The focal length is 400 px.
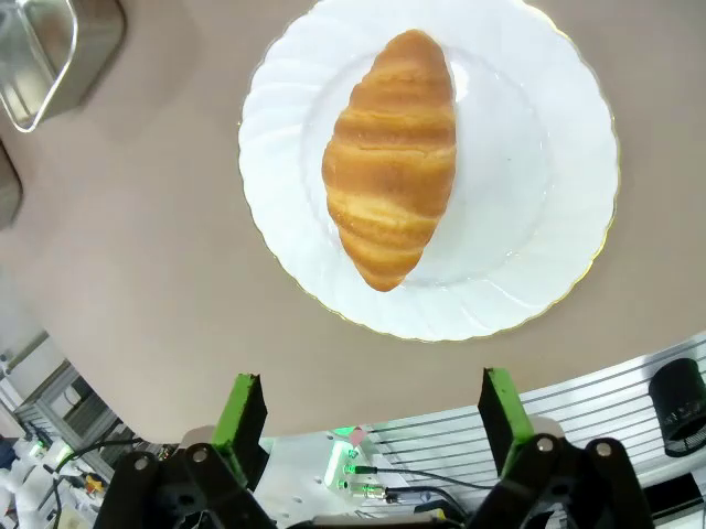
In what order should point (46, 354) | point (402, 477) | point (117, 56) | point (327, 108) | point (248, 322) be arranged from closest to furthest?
point (327, 108) → point (117, 56) → point (248, 322) → point (402, 477) → point (46, 354)

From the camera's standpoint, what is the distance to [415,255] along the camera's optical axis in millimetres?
217

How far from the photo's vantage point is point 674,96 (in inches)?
5.91

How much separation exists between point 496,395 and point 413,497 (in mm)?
631

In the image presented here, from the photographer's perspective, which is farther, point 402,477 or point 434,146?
point 402,477

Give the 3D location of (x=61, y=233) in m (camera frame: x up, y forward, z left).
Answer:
(0.044, 0.352, 0.322)

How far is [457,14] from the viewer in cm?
16.1

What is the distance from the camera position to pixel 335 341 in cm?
30.8

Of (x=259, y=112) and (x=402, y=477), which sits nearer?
(x=259, y=112)

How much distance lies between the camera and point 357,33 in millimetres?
180

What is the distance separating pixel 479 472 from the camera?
1.867 feet

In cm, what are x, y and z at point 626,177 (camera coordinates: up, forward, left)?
(5.4, 18.4, -15.5)

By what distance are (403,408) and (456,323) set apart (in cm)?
11.7

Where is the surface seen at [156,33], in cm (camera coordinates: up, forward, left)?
(16.6, 21.5, 13.7)

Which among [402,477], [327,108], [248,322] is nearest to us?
[327,108]

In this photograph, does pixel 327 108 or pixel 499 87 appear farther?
pixel 327 108

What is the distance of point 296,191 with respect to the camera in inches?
9.39

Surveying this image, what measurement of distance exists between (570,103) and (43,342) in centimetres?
359.7

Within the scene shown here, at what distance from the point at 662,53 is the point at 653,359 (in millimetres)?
383

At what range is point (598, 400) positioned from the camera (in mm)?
434

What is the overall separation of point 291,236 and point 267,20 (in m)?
0.138

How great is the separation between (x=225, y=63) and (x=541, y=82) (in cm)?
18.5

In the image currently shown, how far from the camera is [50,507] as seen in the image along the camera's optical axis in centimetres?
123.9
